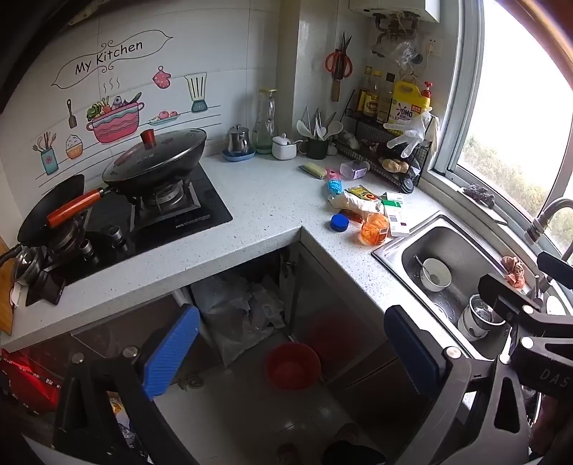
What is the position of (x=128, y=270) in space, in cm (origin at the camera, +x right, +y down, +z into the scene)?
(-35.1, 6.6, 37.9)

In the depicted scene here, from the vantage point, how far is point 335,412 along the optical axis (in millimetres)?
784

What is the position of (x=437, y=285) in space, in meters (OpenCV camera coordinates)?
(0.461, 0.144, 0.561)

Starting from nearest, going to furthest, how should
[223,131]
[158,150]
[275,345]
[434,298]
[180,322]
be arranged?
[180,322] → [158,150] → [434,298] → [223,131] → [275,345]

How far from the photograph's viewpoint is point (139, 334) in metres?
0.45

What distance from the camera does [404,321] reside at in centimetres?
8.5

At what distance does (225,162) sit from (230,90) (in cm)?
29.7

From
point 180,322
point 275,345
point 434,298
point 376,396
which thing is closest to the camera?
point 180,322

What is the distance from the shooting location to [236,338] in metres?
0.91

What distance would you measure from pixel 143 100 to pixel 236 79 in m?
0.36

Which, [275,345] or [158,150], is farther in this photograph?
[275,345]

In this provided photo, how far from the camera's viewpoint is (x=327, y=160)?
822 millimetres

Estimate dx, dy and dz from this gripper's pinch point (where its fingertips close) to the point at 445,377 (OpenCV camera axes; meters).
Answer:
(0.057, 0.015, -0.078)

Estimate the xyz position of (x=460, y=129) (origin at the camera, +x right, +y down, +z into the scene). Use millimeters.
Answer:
(624, -405, 541)

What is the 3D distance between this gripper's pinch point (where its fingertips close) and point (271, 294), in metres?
0.77

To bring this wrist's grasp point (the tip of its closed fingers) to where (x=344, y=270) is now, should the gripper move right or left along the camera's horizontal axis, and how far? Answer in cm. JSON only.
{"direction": "right", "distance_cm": 11.0}

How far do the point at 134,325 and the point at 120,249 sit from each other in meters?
0.20

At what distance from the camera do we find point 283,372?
0.87m

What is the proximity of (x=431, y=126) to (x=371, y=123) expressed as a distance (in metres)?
0.26

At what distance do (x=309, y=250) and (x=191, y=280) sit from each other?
27.9 cm

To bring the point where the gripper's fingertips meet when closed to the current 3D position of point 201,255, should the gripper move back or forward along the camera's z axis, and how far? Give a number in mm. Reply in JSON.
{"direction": "forward", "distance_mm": 300}

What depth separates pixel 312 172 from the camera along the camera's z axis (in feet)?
2.30

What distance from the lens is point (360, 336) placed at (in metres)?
0.47

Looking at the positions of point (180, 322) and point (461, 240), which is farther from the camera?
point (461, 240)

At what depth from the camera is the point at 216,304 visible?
0.69 metres

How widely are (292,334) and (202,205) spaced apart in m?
0.74

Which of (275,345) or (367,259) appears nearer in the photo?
(367,259)
